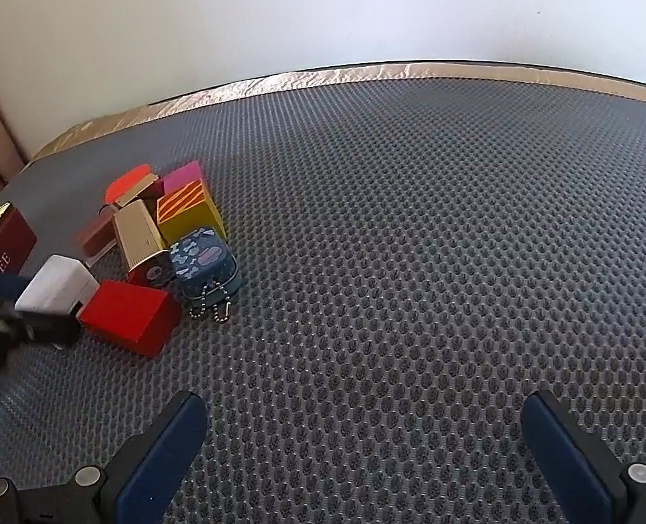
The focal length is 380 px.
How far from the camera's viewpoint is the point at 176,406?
97mm

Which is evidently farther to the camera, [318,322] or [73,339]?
[73,339]

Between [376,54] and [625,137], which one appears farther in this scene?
[376,54]

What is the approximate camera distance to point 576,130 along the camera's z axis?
0.727ft

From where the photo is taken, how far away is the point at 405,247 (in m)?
0.18

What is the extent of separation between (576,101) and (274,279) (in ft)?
0.96

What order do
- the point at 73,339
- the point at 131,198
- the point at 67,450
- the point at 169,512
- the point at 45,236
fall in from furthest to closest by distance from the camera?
the point at 45,236, the point at 131,198, the point at 73,339, the point at 67,450, the point at 169,512

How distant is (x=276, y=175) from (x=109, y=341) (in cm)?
14.8

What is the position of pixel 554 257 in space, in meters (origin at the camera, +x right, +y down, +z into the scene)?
(0.106, -0.004, 0.151)

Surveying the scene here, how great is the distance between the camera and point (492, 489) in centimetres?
9.5

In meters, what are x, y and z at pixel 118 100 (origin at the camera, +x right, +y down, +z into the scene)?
(-0.362, -0.285, 0.551)

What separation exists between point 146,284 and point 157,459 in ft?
0.44

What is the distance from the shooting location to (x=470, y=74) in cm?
31.3

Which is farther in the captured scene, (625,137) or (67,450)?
(625,137)

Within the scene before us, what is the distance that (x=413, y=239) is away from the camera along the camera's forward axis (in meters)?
0.18

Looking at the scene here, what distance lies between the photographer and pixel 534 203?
7.04 inches

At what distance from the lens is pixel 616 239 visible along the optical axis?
0.490 feet

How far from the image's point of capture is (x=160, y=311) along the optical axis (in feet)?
0.55

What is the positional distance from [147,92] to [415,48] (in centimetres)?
41.5

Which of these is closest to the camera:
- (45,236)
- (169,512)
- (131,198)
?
(169,512)

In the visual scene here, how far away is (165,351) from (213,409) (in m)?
0.04

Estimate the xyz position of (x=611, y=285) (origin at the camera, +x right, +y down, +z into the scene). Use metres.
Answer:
(0.127, 0.008, 0.132)

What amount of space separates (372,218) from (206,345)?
0.10 m
